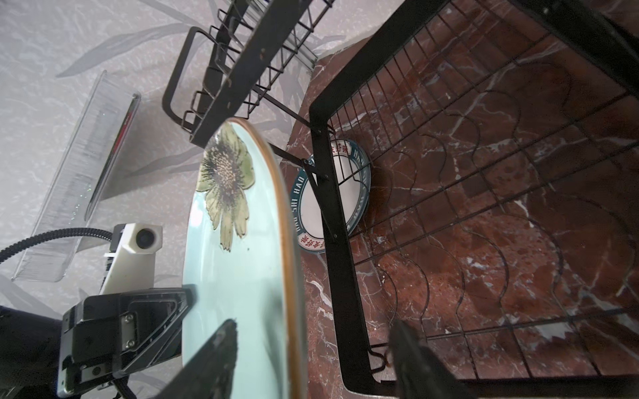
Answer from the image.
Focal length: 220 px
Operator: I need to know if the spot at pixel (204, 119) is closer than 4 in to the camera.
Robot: No.
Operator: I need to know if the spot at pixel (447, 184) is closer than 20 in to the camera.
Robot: Yes.
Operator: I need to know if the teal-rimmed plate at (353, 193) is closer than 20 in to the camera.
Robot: Yes.
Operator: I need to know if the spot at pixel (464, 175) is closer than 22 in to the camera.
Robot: Yes.
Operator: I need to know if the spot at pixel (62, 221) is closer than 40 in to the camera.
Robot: Yes.
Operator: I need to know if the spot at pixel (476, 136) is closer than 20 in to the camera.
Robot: Yes.
